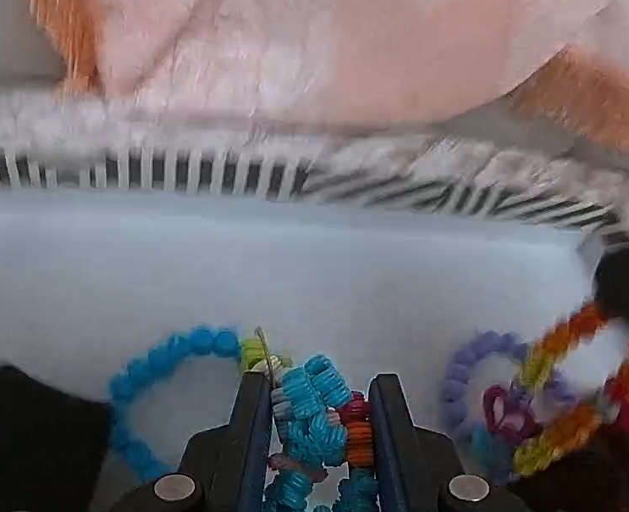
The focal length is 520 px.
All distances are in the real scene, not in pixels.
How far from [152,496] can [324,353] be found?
13.3cm

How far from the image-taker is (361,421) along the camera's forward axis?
10.9 centimetres

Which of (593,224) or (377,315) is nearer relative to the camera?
(377,315)

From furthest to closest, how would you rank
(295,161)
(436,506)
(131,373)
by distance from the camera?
(295,161), (131,373), (436,506)

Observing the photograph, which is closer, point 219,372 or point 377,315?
point 219,372

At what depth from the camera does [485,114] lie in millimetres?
310

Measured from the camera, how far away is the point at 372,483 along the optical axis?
0.10 m

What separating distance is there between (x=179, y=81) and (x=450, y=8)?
15.8cm

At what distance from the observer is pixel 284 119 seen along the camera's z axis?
293 mm

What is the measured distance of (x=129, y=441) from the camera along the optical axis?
0.525 feet

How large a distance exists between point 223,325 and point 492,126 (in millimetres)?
221

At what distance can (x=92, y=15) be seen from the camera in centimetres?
25.7

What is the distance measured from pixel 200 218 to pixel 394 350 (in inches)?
4.02

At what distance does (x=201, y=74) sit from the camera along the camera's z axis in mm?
283

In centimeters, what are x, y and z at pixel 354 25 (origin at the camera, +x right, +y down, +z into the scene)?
(2.2, -12.7, 26.7)

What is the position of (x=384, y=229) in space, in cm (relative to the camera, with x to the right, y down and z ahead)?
(3.4, -1.3, 25.0)

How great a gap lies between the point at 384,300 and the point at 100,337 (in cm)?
12.0

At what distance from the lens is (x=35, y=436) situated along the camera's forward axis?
0.417 ft

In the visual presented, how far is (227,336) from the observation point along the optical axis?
194mm

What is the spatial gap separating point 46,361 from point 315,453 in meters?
0.12

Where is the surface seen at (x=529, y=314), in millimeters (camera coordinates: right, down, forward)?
(106, 28, 242)

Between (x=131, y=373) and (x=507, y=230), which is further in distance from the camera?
(x=507, y=230)

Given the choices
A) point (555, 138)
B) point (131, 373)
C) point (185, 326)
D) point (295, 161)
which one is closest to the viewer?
point (131, 373)
